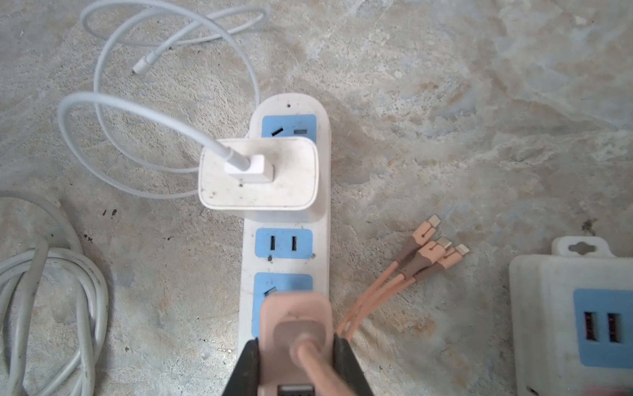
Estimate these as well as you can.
Q: Tell me how far into the scene the point at (111, 223) sits, measured from the camera.
A: 3.6 cm
B: 10.9 cm
C: 6.3 cm
D: 18.9 cm
A: D
Q: How far does the white charger at pixel (258, 176) lie from the point of view of this shot?
A: 9.1 cm
B: 19.0 cm
C: 4.3 cm
A: A
Q: From where this photo was taken, how far away is the point at (370, 237)?
A: 17.7 cm
B: 34.3 cm
C: 66.4 cm
A: A
Q: camera to the white power strip at pixel (322, 246) distance pls
A: 10.5 cm
B: 21.4 cm
C: 15.0 cm
A: C
Q: How far is the plug at pixel (293, 315) from where the picture was taken?
A: 4.8 cm
B: 8.6 cm
A: B
Q: Roughly how much farther back than the point at (316, 139) is the point at (133, 54)?
A: 5.1 cm
B: 8.5 cm
C: 3.1 cm
D: 1.9 cm
A: A
Q: How far is the point at (296, 87) from me, looking through this camera?
A: 19.8 cm
B: 10.1 cm
C: 2.6 cm
D: 5.1 cm
A: A
Q: how far away is the point at (105, 365) from the camera in this shot
A: 34.8 cm
B: 17.2 cm
A: B
